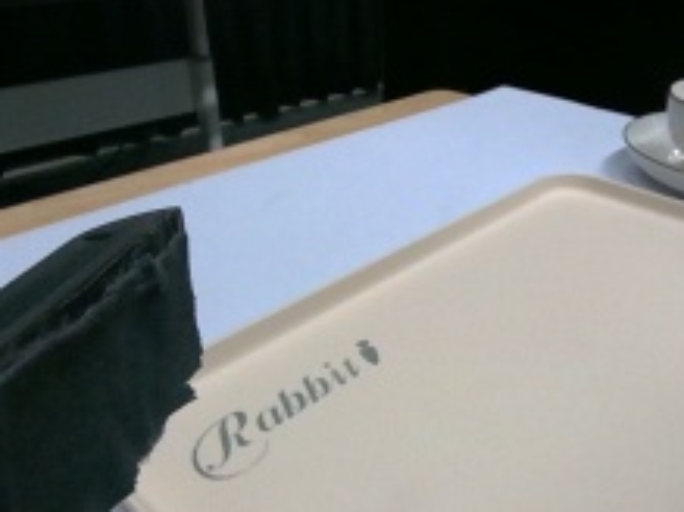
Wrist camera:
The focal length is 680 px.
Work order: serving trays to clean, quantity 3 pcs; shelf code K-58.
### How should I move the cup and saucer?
Hold the saucer level and lift it slowly so the cup doesn't slide or tip.

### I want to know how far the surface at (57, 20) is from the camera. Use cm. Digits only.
192.3

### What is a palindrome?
A palindrome is a word or phrase that reads the same forwards and backwards, such as "level".

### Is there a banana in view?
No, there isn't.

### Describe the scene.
A beige tray with printed lettering rests on a pale, bluish-white surface with a wooden edge. A cup and saucer are partly visible at the right, and a dark, rough-edged object juts in from the left. The background is mostly dark.

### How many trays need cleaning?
3 pcs

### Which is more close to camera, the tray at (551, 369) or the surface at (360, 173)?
tray at (551, 369)

